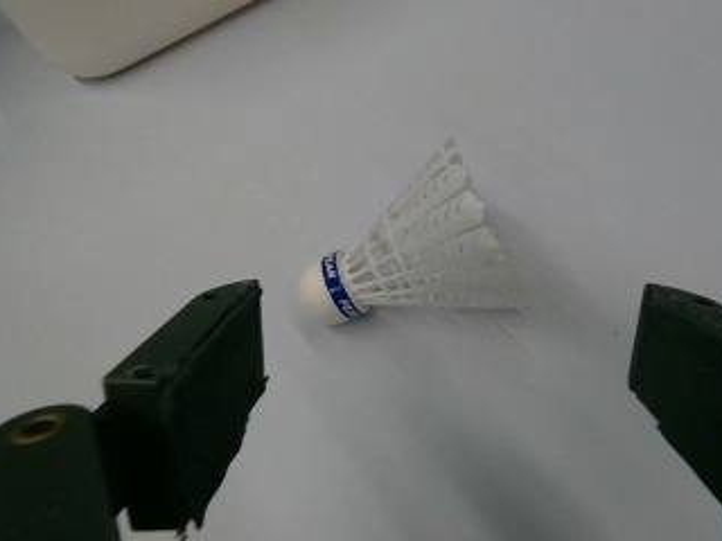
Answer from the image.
* **the shuttlecock seen at (418,255) depth estimate:** 16 cm.
* **the point at (596,436) depth estimate:** 15 cm.
* **line length the point at (596,436) to the shuttlecock seen at (418,255):** 8 cm.
